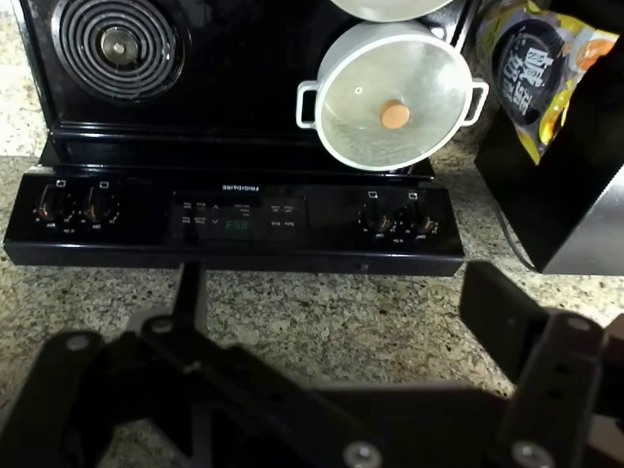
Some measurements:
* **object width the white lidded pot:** 252 millimetres
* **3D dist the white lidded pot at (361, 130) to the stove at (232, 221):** 272 millimetres
